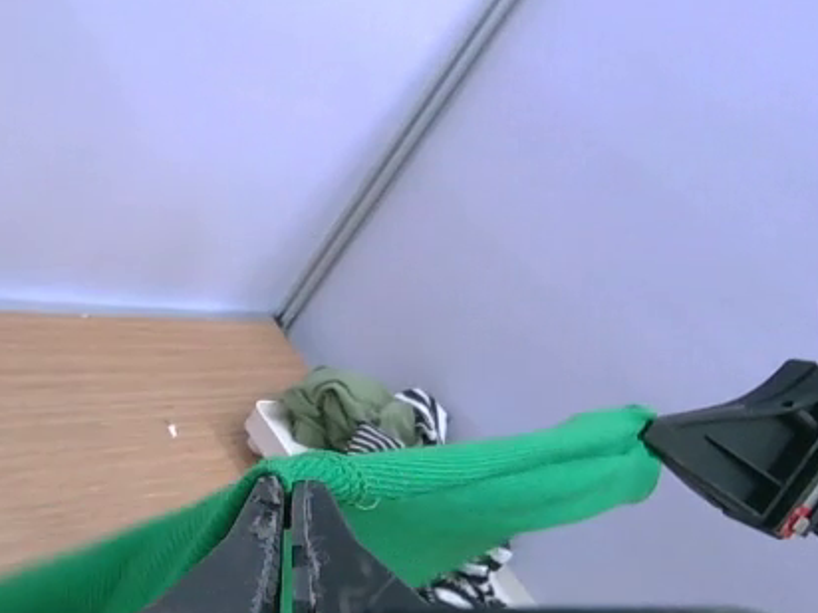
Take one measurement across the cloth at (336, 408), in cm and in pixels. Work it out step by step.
True size ≈ 14.9 cm
Opposite edges: (287, 413), (406, 403)
Size in the image = √((406 - 287)² + (413 - 403)²) = 119 px
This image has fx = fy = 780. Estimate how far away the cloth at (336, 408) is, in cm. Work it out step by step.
Distance = focal length · true size / size in the image = 780 · 14.9 / 119 = 97.7 cm
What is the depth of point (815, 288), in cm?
77.4
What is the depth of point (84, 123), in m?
0.802
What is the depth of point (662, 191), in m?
0.868
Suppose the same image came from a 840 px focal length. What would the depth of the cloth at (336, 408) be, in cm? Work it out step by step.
Distance = focal length · true size / size in the image = 840 · 14.9 / 119 = 105.2 cm
